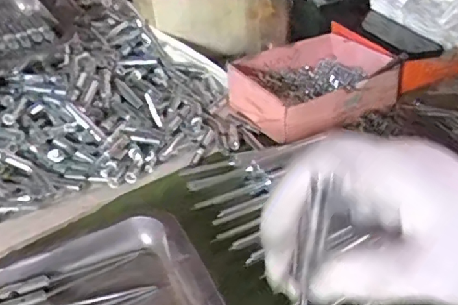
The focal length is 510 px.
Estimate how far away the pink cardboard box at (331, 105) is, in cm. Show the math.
Edge pixels: (232, 110), (392, 57)
Actual size ≈ 21.0 cm
Apparent size = √((392 − 232)² + (110 − 57)²) = 169 px
Depth = focal length × actual size / apparent size = 510 × 21.0 / 169 = 63.4 cm
